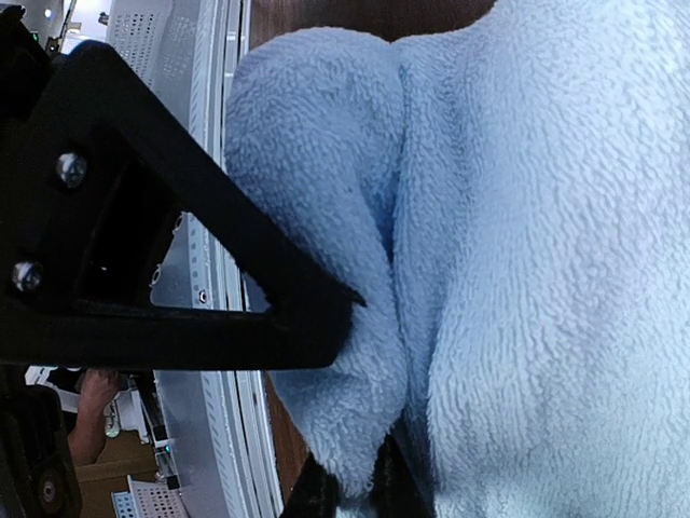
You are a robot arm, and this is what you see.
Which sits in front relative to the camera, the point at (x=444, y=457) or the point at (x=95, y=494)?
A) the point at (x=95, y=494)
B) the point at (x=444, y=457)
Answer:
B) the point at (x=444, y=457)
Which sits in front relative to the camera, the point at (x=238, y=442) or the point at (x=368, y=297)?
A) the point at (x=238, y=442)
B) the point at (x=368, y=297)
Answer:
B) the point at (x=368, y=297)
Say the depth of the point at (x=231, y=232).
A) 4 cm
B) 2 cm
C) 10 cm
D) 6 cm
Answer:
D) 6 cm
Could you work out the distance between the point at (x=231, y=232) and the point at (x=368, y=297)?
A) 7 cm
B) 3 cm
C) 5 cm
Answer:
B) 3 cm
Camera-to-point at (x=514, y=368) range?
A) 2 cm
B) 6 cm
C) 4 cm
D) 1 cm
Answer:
B) 6 cm
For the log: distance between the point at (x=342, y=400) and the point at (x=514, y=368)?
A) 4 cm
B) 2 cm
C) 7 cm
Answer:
A) 4 cm
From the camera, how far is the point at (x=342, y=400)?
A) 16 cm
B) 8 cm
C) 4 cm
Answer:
B) 8 cm
